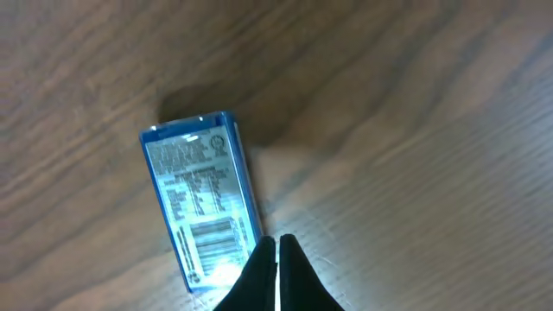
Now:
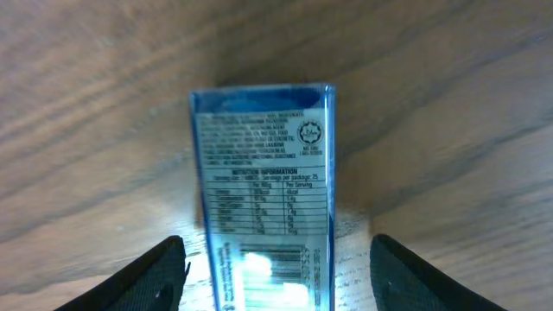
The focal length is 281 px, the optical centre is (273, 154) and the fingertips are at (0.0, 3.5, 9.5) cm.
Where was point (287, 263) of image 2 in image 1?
[223, 232]
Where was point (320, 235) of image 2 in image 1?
[239, 207]
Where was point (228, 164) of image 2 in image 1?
[171, 172]
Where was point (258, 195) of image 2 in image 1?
[194, 189]
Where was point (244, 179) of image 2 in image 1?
[183, 179]
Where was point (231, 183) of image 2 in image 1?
[175, 184]
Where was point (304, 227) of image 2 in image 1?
[228, 204]
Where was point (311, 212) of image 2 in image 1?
[230, 193]
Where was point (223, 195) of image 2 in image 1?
[172, 193]
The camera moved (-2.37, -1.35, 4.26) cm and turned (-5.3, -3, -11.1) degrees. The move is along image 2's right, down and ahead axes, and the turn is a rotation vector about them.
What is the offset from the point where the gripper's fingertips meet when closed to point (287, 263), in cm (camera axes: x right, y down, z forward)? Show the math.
Match in image 1: (223, 232)
Lens distortion: small
With the camera's turn undone = (223, 232) rotated by (5.3, 3, 11.1) degrees = (228, 195)
Shift in y = 195 − 263 = -68 px
Pixels from centre = 195 − 154 = 41 px
Depth = (focal length × move down − pixels from centre × move ahead) ÷ shift = (281 × (-1.35) − 41 × 4.26) ÷ (-68) = (-379.35 − 174.66) ÷ (-68) = -554.01 ÷ (-68) = 8.1 cm
Right of the camera = (x − centre x) × depth ÷ focal length = (287 − 273) × 8.1 ÷ 281 = 0.4 cm
Down from the camera = (y − centre y) × depth ÷ focal length = (263 − 154) × 8.1 ÷ 281 = 3.1 cm
From the fingertips = (right, down, depth) − fingertips = (0.4, 3.1, 8.1) − (0.0, 3.5, 9.5) = (0.4, -0.4, -1.4) cm
Would the fingertips close on that exact spot? yes
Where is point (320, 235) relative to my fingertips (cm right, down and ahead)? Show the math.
Match in image 1: (239, 207)
Lens distortion: small
With the camera's turn undone = (239, 207) rotated by (5.3, 3, 11.1) degrees = (247, 174)
Shift in x = 247 − 320 = -73 px
Pixels from centre = 247 − 273 = -26 px
Depth = (focal length × move right − pixels from centre × move ahead) ÷ shift = (281 × (-2.37) − (-26) × 4.26) ÷ (-73) = (-665.97 − (-110.76)) ÷ (-73) = -555.21 ÷ (-73) = 7.6 cm
Right of the camera = (x − centre x) × depth ÷ focal length = (320 − 273) × 7.6 ÷ 281 = 1.3 cm
Down from the camera = (y − centre y) × depth ÷ focal length = (235 − 154) × 7.6 ÷ 281 = 2.2 cm
From the fingertips = (right, down, depth) − fingertips = (1.3, 2.2, 7.6) − (0.0, 3.5, 9.5) = (1.3, -1.3, -1.9) cm
Would the fingertips close on that exact spot? no
